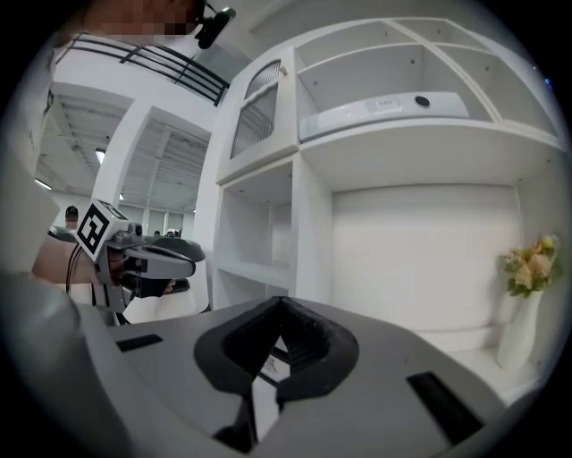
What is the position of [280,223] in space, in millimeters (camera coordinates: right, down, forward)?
(-15, -33, 548)

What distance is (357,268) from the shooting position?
378 millimetres

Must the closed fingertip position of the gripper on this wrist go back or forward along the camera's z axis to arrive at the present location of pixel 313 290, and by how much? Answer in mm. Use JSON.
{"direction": "forward", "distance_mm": 170}

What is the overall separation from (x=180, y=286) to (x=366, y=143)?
2.757 feet

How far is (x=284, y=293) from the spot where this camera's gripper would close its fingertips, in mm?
431

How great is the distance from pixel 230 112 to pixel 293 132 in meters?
1.414

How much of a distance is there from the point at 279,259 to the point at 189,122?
181.2 centimetres

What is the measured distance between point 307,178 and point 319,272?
0.211m

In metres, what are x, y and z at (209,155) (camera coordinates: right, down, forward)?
(-0.742, -0.760, 1.148)

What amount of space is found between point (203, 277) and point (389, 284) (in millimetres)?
834

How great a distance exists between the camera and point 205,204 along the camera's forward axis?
1.025m

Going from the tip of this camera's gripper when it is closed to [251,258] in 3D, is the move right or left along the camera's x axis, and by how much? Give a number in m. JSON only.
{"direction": "left", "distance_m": 0.110}

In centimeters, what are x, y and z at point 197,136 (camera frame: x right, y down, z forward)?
(-110.7, -122.2, 135.7)

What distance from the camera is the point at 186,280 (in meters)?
0.565

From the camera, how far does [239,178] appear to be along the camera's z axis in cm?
33.5

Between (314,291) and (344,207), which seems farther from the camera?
(344,207)

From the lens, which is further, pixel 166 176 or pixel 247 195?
pixel 166 176

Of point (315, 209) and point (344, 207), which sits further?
point (344, 207)

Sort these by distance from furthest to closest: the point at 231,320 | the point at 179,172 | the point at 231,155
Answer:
1. the point at 179,172
2. the point at 231,155
3. the point at 231,320

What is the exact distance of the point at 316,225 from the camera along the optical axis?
0.962ft

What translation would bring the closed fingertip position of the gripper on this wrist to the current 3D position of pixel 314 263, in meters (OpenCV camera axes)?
(0.070, 0.015, 0.170)

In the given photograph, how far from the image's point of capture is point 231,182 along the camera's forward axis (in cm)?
36.0

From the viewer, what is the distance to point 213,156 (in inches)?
42.51

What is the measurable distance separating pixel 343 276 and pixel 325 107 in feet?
1.958

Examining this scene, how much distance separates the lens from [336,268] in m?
0.415

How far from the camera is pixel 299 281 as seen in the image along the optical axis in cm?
22.6

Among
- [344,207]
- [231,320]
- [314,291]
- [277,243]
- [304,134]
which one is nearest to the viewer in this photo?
[231,320]
